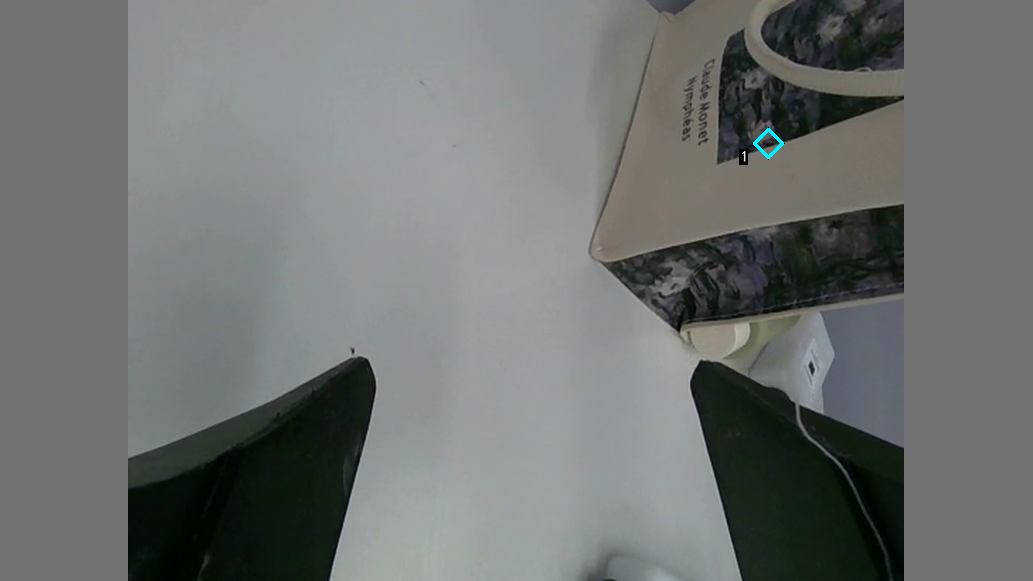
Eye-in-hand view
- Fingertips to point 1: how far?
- Around 13.4in, I'd say.
